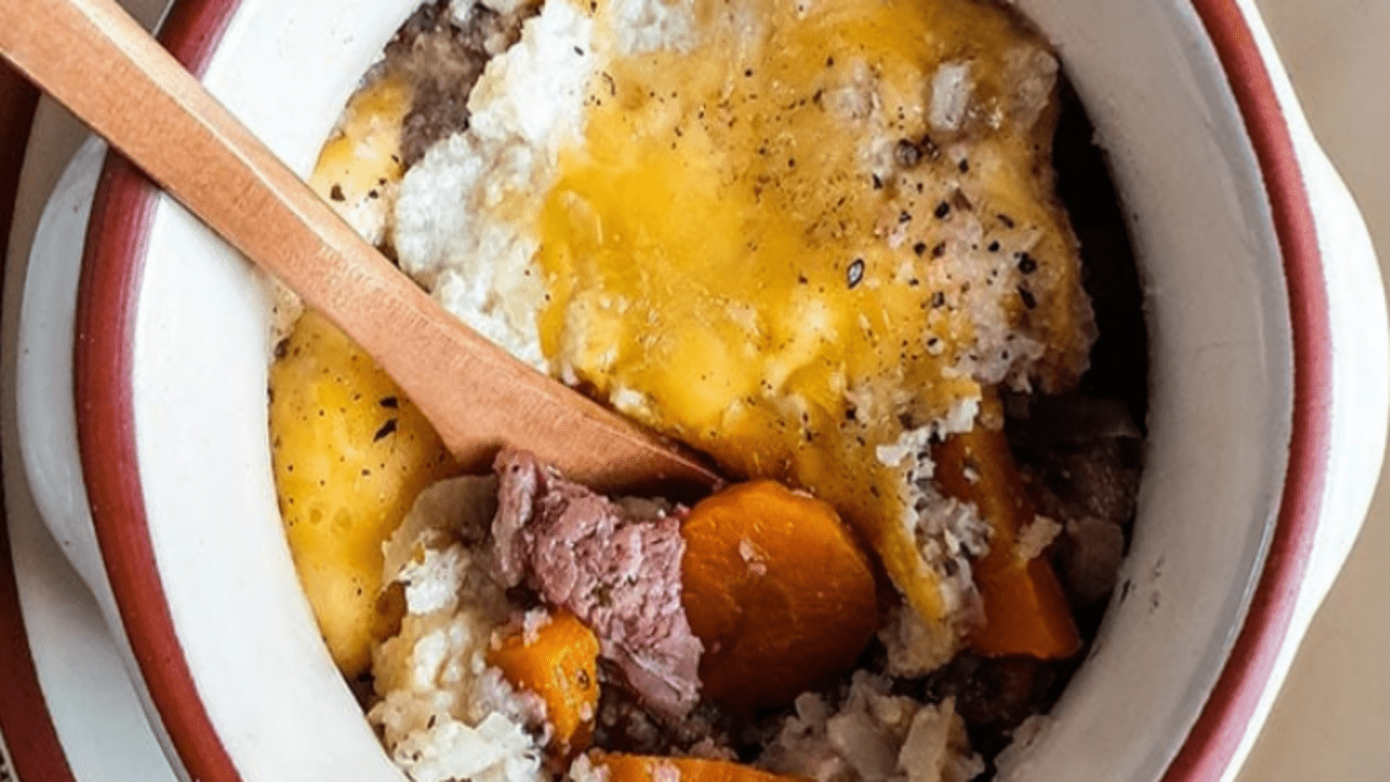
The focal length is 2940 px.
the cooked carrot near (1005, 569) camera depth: 15.0 in.
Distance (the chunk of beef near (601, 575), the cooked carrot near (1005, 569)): 2.1 in.
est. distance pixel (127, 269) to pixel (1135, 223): 5.1 in.
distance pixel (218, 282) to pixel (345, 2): 1.6 in.
